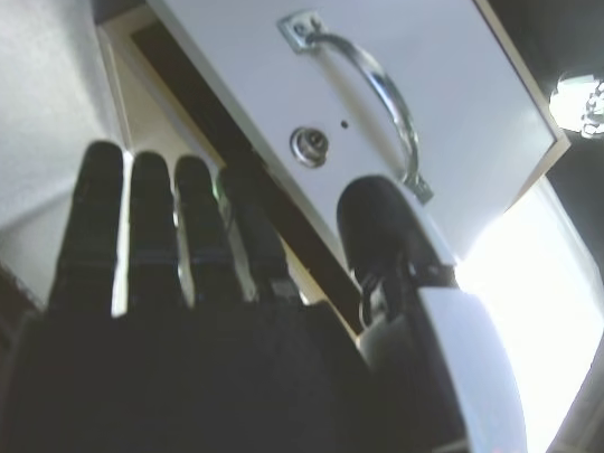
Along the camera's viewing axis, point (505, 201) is 306 mm out.
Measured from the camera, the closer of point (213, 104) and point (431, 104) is point (213, 104).
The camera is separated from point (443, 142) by 293 mm.
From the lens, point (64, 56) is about 211 mm away.
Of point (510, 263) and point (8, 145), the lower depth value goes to point (8, 145).
